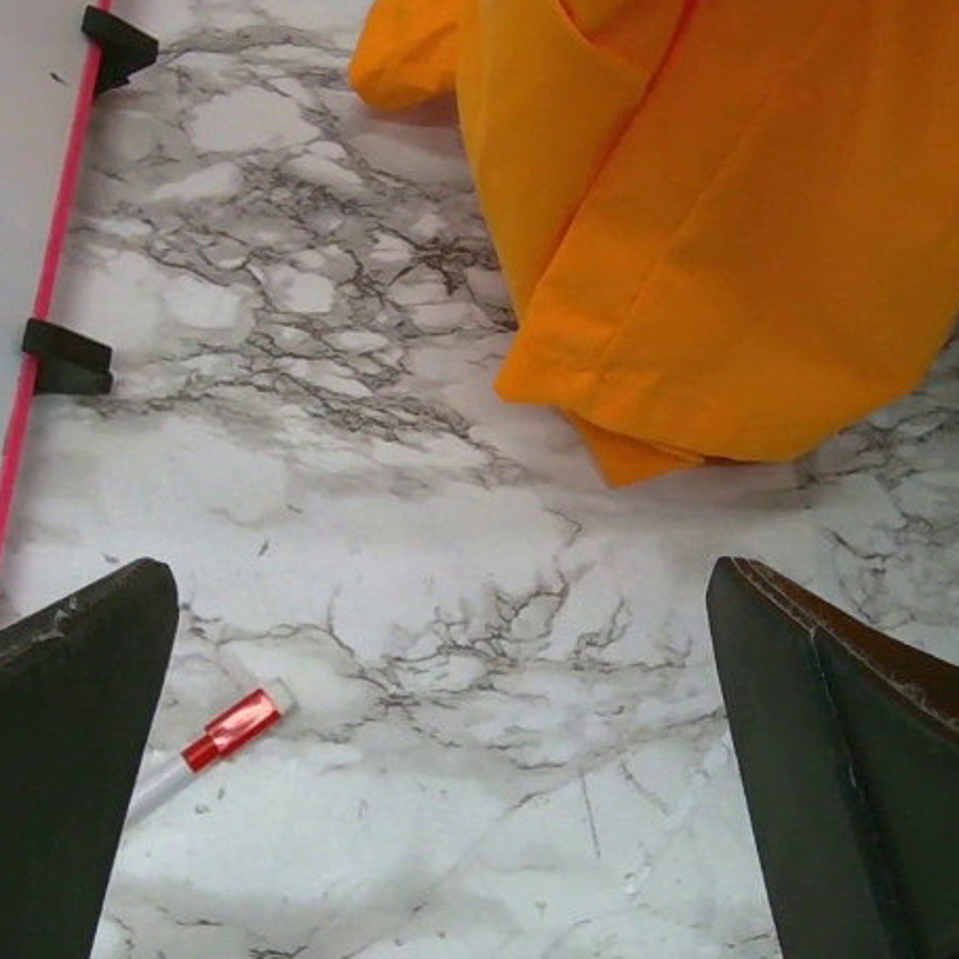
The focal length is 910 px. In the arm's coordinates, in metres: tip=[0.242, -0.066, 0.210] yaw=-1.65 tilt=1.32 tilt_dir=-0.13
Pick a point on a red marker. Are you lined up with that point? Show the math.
Red marker: at (268, 700)
Going straight down, the gripper lands at: (351, 754)
Gap right in the image ~ -0.031 m
Gap up in the image ~ 0.016 m
Image right, in the arm's axes = (cos(yaw), sin(yaw)) = (cos(-1.65), sin(-1.65)) = (-0.079, -0.997)
Image up, in the arm's axes = (-sin(yaw), cos(yaw)) = (0.997, -0.079)
Move = gap right * image right + gap up * image up = -0.031 * (-0.079, -0.997) + 0.016 * (0.997, -0.079) = (0.018, 0.030) m
New position = tip + move = (0.242, -0.066) + (0.018, 0.030) = (0.260, -0.036) m
Distance to move = sqrt(0.018**2 + 0.030**2) = 0.035 m
Lined up (within 0.02 m)? 0.035 >= 0.02, so no
